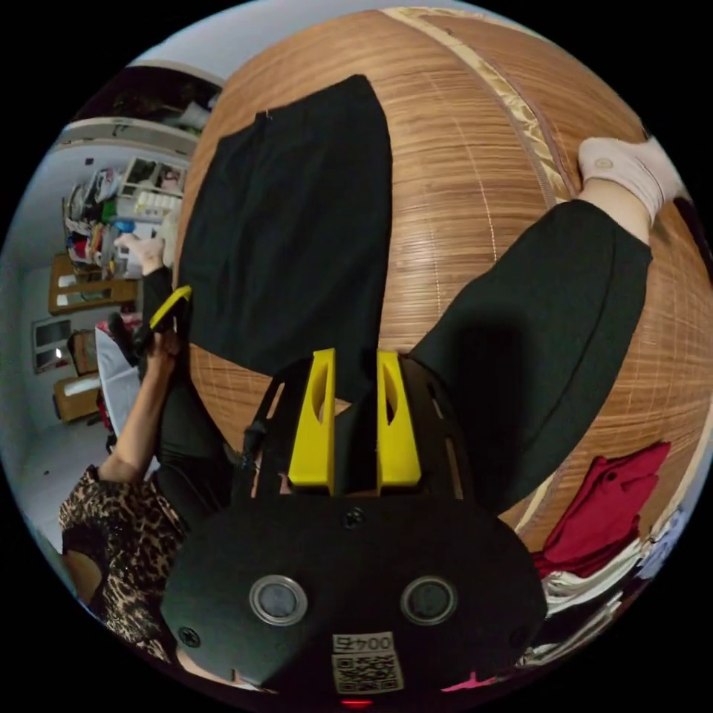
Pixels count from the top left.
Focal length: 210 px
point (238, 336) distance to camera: 17.9 in
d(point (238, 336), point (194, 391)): 16.9 in
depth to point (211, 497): 15.9 in
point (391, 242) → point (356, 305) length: 4.5 in
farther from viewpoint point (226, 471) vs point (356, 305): point (226, 471)
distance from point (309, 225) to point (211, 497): 27.3 in
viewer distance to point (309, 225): 12.8 in
